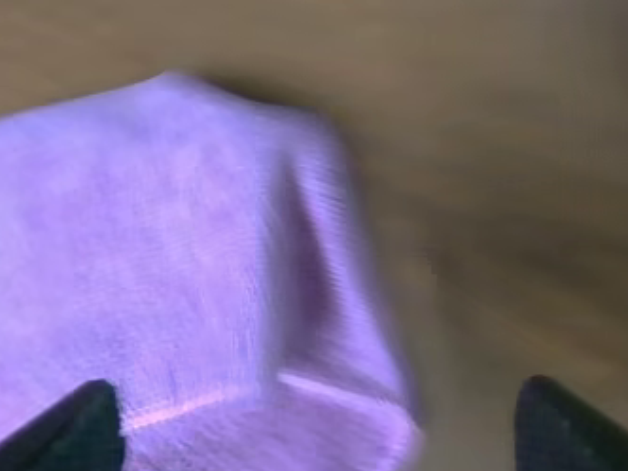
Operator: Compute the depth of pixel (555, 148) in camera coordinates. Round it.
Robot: 9 in.
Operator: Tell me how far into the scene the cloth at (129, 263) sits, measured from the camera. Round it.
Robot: 8 in.
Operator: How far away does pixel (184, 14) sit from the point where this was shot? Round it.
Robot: 10 in.
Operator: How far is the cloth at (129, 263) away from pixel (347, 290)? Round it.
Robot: 3 in.
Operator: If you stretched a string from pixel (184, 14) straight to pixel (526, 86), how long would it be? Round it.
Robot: 6 in.
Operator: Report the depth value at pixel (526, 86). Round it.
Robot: 9 in.
